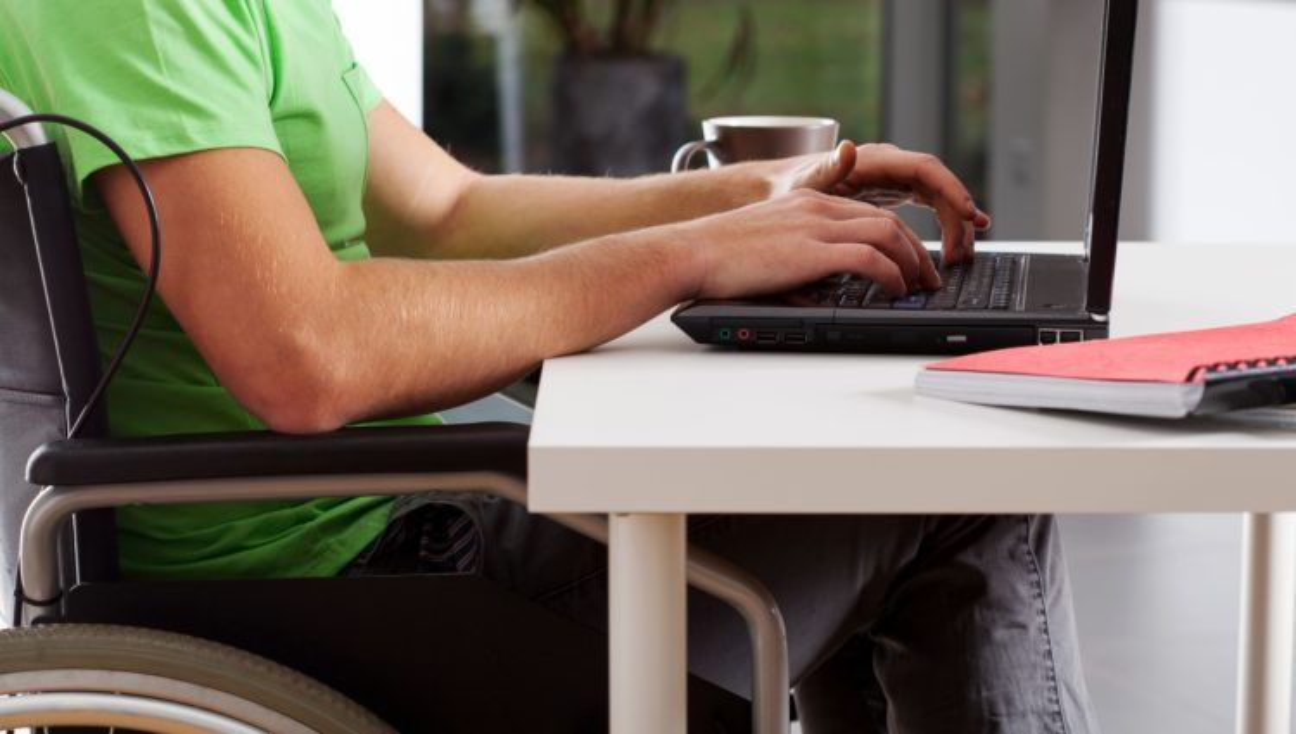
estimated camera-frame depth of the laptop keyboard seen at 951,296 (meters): 1.75
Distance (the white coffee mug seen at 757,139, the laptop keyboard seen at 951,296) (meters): 0.44
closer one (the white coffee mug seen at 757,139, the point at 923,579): point at 923,579
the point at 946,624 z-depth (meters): 1.82
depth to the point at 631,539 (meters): 1.48
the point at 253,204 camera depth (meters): 1.64
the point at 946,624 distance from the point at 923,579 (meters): 0.03
